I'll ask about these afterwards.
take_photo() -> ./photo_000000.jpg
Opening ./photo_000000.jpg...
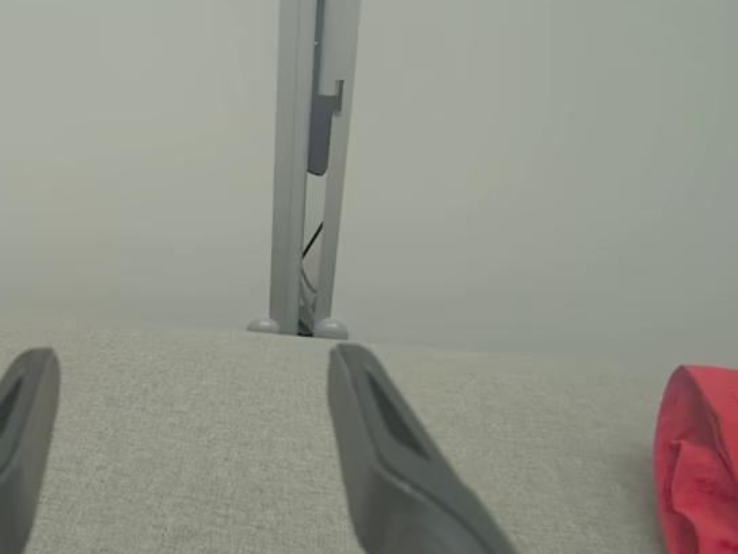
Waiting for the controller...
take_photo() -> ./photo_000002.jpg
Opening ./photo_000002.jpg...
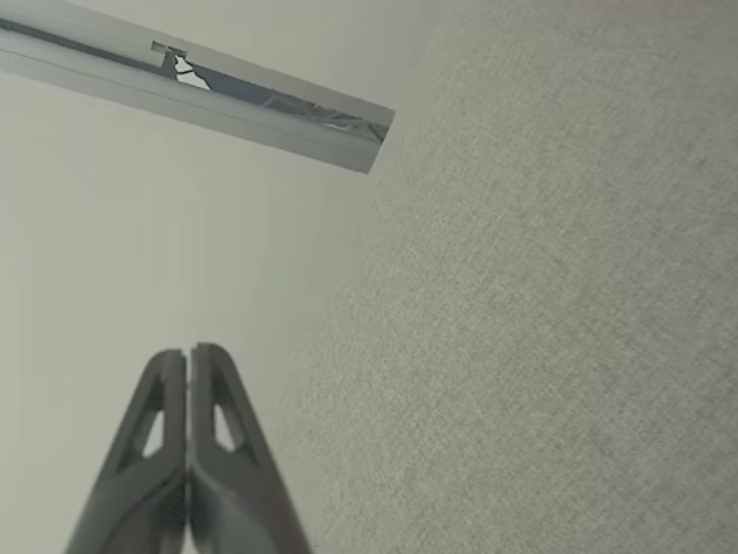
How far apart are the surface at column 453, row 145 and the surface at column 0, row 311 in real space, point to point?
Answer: roughly 0.601 metres
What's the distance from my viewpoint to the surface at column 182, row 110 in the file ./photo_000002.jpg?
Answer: roughly 0.670 metres
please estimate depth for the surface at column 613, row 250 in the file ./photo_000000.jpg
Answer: roughly 0.741 metres
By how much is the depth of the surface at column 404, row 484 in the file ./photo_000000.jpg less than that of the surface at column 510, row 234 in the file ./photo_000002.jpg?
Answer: 0.198 metres
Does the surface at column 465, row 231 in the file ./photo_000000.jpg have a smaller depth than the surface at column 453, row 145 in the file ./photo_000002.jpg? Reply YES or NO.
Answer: NO
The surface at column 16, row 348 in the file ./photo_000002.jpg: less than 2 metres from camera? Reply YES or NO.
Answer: YES
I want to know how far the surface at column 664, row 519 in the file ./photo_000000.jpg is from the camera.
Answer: roughly 0.302 metres
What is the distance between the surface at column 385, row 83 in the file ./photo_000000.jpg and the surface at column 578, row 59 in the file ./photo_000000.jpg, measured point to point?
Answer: roughly 0.167 metres
